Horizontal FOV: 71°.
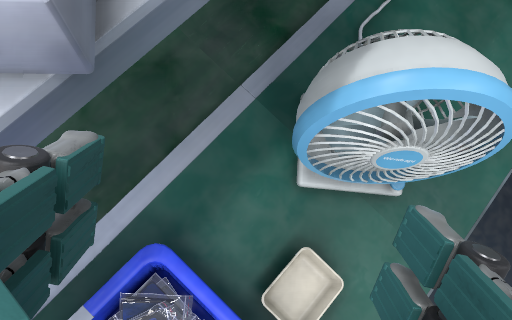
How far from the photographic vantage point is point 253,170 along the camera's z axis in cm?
54.3

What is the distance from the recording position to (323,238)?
0.539m

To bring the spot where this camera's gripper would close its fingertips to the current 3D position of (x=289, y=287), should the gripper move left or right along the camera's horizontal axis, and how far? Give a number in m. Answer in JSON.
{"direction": "right", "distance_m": 0.051}

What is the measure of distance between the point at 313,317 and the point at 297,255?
0.284 ft

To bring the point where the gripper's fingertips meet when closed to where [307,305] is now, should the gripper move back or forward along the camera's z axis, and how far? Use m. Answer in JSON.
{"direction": "forward", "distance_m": 0.365}

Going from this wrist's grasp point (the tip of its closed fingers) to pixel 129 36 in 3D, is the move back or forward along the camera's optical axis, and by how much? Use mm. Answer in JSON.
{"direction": "forward", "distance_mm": 52}

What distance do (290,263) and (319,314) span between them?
0.078 m

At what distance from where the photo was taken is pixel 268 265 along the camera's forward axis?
1.697ft

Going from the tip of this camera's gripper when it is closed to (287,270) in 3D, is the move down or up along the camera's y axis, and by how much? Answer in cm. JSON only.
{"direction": "down", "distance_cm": 13.3}

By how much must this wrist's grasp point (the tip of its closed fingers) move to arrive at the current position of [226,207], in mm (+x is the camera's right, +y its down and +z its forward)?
(-40, 44, 378)

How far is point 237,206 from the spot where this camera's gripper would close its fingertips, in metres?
0.384

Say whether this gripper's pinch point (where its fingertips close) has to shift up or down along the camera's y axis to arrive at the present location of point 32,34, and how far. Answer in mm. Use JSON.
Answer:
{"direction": "up", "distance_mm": 73}

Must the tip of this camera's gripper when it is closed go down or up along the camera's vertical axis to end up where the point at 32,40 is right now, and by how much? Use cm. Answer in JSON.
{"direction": "up", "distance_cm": 7.2}

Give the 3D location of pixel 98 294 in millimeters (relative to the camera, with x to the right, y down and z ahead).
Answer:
(-178, 152, 405)

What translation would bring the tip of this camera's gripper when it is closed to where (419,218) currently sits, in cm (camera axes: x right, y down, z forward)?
(6.5, -0.4, -1.1)

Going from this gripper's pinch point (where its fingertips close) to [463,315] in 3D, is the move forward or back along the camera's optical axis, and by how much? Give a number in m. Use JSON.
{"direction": "back", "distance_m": 0.042}

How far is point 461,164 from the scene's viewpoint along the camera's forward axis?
0.456 m

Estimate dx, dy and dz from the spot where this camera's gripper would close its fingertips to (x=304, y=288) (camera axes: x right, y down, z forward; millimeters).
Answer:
(73, 159, 369)

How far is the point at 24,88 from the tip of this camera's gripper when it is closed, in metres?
0.121

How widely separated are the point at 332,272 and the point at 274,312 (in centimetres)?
9.7
